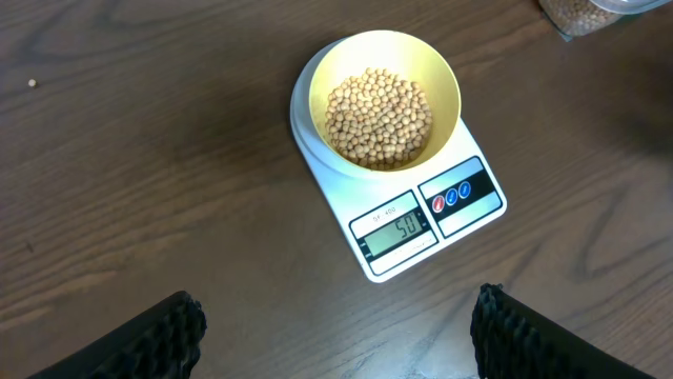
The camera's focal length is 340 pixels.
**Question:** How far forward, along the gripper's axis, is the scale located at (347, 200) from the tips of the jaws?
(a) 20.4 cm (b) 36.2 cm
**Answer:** (a) 20.4 cm

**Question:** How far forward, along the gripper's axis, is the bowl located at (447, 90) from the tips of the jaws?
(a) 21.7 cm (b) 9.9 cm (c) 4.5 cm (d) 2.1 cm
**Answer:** (a) 21.7 cm

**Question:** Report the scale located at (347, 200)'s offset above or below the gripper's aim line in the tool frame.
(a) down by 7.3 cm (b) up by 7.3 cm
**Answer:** (a) down by 7.3 cm

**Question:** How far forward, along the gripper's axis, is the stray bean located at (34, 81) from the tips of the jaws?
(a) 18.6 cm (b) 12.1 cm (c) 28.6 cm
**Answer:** (c) 28.6 cm

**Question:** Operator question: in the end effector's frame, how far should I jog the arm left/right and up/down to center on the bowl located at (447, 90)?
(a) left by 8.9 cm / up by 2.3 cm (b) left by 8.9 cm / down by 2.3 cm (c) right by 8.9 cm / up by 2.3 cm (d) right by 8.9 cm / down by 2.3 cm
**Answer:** (c) right by 8.9 cm / up by 2.3 cm

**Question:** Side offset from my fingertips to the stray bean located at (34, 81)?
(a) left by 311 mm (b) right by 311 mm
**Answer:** (a) left by 311 mm

